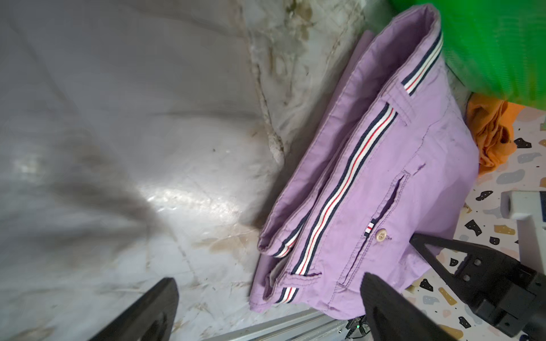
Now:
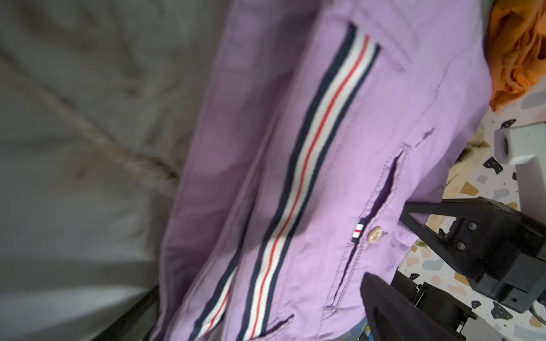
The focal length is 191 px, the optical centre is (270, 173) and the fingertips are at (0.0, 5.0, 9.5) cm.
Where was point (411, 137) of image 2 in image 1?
[409, 167]
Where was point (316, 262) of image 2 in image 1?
[341, 238]
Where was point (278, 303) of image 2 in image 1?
[317, 256]
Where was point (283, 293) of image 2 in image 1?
[321, 250]
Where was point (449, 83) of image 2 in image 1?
[431, 137]
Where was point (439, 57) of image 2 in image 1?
[424, 122]
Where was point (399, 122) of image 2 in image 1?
[400, 154]
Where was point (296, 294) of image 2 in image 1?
[326, 256]
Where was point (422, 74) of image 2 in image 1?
[415, 129]
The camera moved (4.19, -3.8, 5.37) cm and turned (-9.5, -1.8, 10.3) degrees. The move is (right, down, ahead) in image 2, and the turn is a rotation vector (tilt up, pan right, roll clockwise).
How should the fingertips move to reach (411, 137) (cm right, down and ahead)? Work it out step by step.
Same point in image 1: (409, 167)
Lens distortion: small
Corrected for the turn = (409, 167) rotated by (9.5, 1.8, -10.3) degrees = (416, 107)
Disparity in y = 107 - 137 = -30 px
Pixels from centre = 107 - 173 = -66 px
Depth = (focal length × move down - pixels from centre × move ahead) / disparity = (191 × (-3.8) - (-66) × 5.37) / (-30) = (-725.8 - (-354.42)) / (-30) = -371.38 / (-30) = 12.4 cm
Right of the camera = (x - centre x) × depth / focal length = (411 - 270) × 12.4 / 191 = 9.2 cm
Down from the camera = (y - centre y) × depth / focal length = (137 - 173) × 12.4 / 191 = -2.3 cm
From the fingertips = (right, down, depth) - fingertips = (9.2, -2.3, 12.4) - (0.0, 5.0, 9.5) = (9.2, -7.3, 2.9) cm
Between the fingers? no
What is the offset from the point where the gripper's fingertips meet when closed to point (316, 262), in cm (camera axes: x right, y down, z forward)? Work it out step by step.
Same point in image 1: (341, 238)
Lens distortion: small
Corrected for the turn = (341, 238) rotated by (9.5, 1.8, -10.3) degrees = (353, 191)
Disparity in y = 191 - 262 = -71 px
Pixels from centre = 191 - 173 = 18 px
Depth = (focal length × move down - pixels from centre × move ahead) / disparity = (191 × (-3.8) - 18 × 5.37) / (-71) = (-725.8 - 96.66) / (-71) = -822.46 / (-71) = 11.6 cm
Right of the camera ≈ 2.8 cm
Down from the camera ≈ 5.0 cm
From the fingertips = (right, down, depth) - fingertips = (2.8, 5.0, 11.6) - (0.0, 5.0, 9.5) = (2.8, 0.0, 2.1) cm
Between the fingers? no
